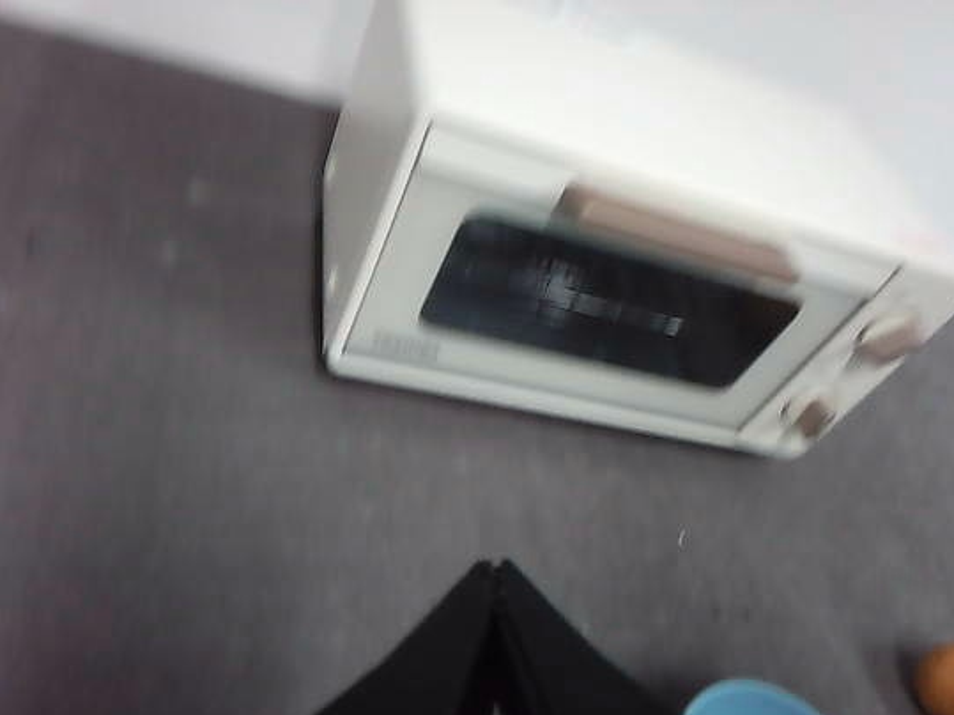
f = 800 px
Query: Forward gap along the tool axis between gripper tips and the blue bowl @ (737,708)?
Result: about 230 mm
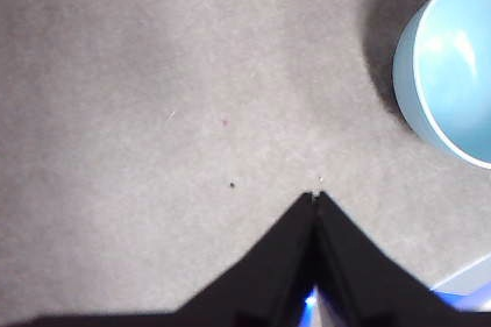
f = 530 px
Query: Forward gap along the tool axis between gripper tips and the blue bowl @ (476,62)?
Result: about 268 mm
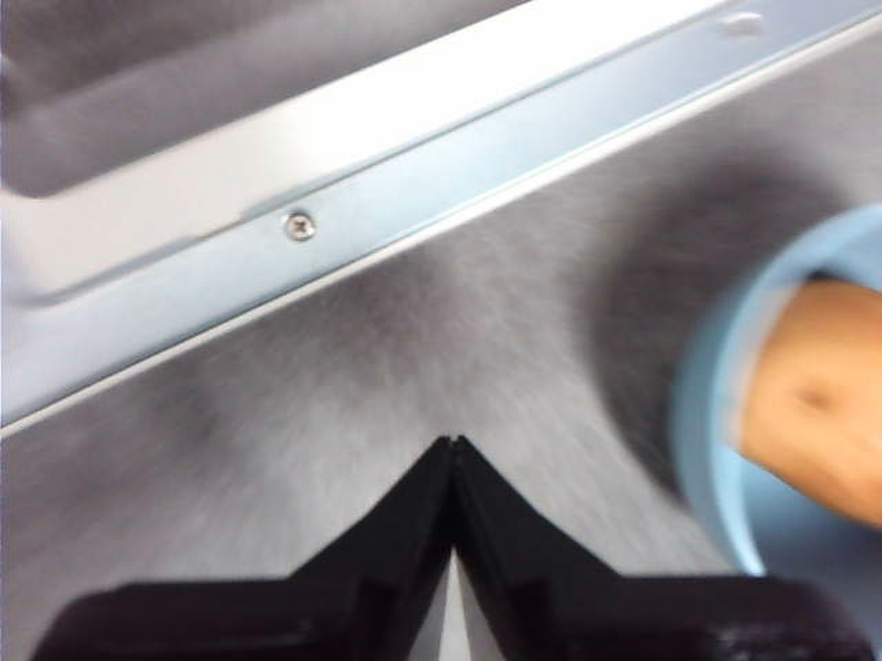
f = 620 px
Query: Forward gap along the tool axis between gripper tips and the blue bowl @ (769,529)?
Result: about 63 mm
